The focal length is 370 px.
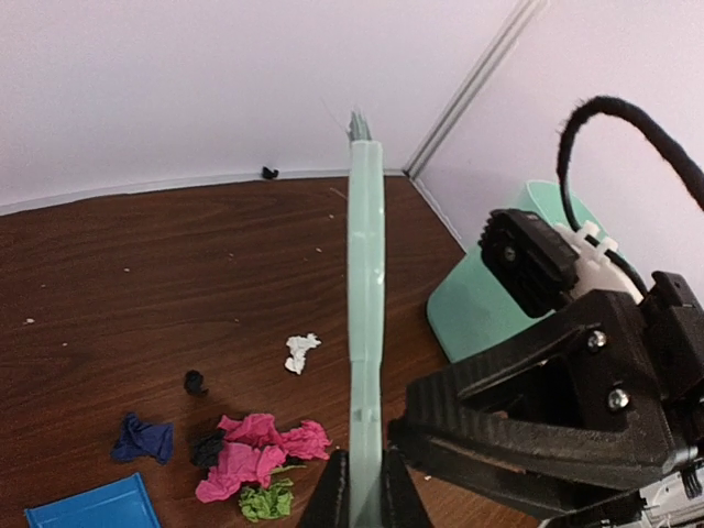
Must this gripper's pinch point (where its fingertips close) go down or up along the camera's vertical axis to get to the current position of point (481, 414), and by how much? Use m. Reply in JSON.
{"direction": "up", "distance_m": 0.018}

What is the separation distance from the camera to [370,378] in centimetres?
9.9

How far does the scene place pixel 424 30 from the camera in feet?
1.73

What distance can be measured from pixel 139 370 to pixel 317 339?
222 mm

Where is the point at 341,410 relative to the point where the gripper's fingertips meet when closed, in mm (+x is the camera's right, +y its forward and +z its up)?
(-25, 327, -109)

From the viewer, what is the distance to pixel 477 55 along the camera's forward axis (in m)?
0.64

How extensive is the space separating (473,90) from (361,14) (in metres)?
0.34

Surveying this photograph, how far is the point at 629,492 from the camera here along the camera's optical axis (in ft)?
0.23

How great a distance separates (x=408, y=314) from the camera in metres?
0.57

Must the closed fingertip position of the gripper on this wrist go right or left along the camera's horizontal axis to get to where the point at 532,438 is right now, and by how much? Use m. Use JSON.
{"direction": "right", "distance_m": 0.041}

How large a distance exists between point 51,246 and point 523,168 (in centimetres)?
79.7

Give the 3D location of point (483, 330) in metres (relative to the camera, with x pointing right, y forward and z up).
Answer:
(0.162, 0.468, -0.074)

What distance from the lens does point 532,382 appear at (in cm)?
12.9

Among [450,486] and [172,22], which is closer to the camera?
[172,22]

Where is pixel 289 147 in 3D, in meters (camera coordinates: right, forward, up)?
(-0.125, 0.616, 0.222)

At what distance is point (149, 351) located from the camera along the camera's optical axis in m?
0.35

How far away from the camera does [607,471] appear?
0.07 metres

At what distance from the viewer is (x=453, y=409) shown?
0.09m

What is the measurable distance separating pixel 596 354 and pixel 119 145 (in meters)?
0.56

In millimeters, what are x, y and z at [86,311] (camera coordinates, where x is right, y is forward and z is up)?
(-310, 338, -42)

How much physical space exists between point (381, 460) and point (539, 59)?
2.492ft

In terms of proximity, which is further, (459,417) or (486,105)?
(486,105)

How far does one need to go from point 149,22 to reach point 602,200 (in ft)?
2.38

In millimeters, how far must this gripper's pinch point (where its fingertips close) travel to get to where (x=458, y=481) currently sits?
43

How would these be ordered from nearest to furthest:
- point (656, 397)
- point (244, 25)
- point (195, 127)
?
point (656, 397) < point (244, 25) < point (195, 127)

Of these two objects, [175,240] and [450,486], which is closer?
[450,486]

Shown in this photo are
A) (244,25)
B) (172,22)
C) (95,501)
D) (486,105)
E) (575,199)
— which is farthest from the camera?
(486,105)
